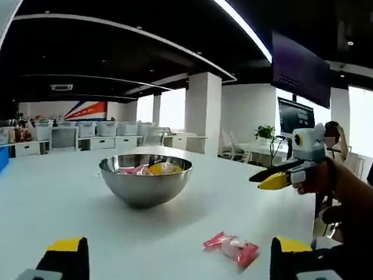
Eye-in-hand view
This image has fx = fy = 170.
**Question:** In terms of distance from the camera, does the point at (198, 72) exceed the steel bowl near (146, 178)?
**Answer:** Yep.

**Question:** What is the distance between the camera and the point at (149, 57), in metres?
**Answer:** 3.794 m.

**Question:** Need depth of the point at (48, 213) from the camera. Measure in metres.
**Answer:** 0.219 m.

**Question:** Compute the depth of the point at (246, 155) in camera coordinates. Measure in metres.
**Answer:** 2.620 m.

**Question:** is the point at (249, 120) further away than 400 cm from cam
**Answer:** Yep.

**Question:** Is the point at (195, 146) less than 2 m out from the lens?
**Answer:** Nope.

